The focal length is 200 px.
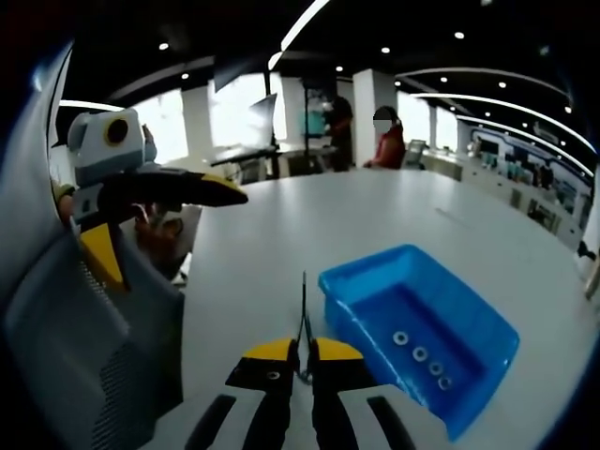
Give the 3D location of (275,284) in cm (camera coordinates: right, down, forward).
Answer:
(-3.3, 5.5, 23.9)

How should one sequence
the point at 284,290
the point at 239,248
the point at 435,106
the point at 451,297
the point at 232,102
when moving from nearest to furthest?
1. the point at 451,297
2. the point at 284,290
3. the point at 239,248
4. the point at 232,102
5. the point at 435,106

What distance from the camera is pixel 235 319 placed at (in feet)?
0.630

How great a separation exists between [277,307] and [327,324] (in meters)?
0.058

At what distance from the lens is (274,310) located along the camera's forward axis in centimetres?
20.3

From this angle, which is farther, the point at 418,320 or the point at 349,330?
the point at 418,320

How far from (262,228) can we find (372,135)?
3.617 meters

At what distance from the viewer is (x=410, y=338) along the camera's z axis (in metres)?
0.154

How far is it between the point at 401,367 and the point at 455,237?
310mm

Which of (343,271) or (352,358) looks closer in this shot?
(352,358)

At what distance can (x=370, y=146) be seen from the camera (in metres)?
3.280

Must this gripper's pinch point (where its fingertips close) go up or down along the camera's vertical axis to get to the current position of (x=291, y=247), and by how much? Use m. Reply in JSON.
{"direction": "up", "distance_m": 0.050}

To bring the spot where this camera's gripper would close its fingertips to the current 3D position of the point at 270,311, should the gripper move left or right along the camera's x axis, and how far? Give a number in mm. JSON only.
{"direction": "left", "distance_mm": 38}

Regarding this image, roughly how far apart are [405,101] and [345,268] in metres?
5.342

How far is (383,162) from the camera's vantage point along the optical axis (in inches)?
60.24

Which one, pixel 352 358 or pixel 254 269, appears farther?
pixel 254 269

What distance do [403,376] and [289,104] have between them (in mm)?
4452

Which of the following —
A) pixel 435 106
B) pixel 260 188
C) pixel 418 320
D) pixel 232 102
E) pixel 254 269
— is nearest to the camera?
pixel 418 320

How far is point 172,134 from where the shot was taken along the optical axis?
300.4 cm

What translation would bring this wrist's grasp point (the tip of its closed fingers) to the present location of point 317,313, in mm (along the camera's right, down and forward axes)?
(12, 16, 72)

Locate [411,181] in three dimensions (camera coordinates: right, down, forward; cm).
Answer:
(43.9, -23.5, 69.1)

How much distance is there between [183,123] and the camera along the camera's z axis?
9.792ft

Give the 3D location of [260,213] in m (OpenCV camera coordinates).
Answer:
(-0.094, -0.059, 0.438)

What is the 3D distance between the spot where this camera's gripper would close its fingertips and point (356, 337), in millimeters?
38

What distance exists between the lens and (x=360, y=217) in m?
0.400

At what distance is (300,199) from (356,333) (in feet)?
1.380

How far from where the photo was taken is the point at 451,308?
0.149 m
